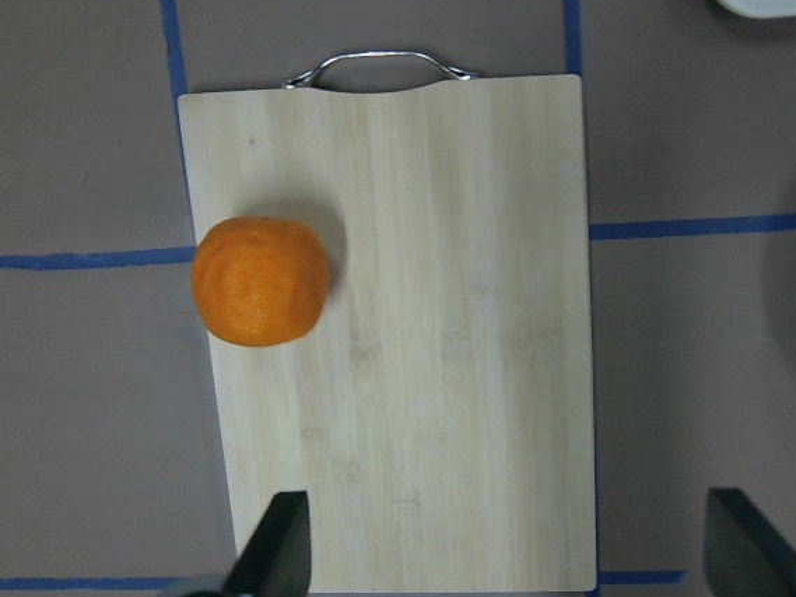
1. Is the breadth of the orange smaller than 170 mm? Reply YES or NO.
YES
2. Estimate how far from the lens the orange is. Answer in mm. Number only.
334
